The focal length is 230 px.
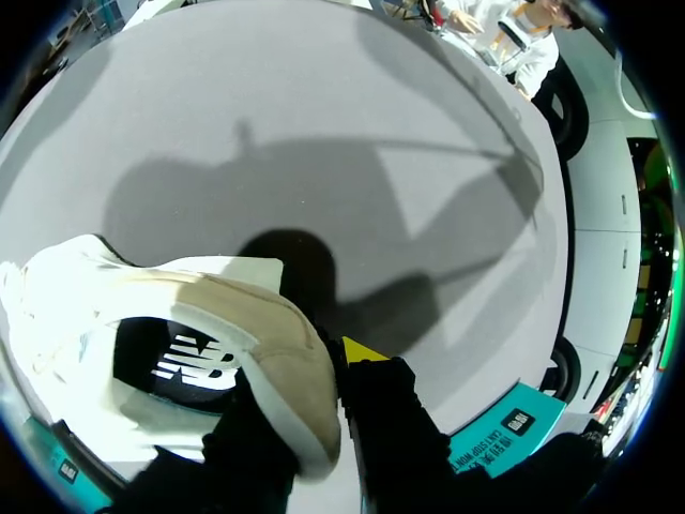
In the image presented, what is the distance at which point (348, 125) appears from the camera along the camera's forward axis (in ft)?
0.515

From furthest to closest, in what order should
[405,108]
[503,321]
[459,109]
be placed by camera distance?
[503,321], [459,109], [405,108]

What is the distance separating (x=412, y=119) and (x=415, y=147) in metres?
0.030

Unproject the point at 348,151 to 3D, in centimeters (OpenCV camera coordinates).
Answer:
(1.0, -7.9, 15.8)

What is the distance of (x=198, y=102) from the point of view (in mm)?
119

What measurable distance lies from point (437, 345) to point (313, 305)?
0.447 feet

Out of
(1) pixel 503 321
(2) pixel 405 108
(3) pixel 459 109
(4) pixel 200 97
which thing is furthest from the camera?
(1) pixel 503 321

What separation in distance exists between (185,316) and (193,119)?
0.466 feet

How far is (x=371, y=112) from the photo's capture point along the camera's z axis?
0.162 m

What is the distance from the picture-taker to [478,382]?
0.778 ft

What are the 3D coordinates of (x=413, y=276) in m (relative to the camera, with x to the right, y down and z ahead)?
(0.066, 0.017, 0.182)

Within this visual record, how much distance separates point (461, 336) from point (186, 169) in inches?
11.69

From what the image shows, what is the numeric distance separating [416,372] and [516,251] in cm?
21.5

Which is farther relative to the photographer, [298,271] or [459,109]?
[459,109]

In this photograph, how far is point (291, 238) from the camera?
0.493ft

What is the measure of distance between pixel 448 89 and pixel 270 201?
0.248 m

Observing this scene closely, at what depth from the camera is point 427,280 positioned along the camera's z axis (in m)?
0.188

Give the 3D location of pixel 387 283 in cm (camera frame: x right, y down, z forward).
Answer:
(4.1, 2.1, 17.5)

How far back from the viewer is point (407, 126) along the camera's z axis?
0.174 metres

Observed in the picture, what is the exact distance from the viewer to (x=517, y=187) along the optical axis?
239mm

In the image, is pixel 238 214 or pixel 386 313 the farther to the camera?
pixel 386 313

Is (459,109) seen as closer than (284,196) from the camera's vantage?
No

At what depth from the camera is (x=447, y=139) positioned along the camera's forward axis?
190 millimetres
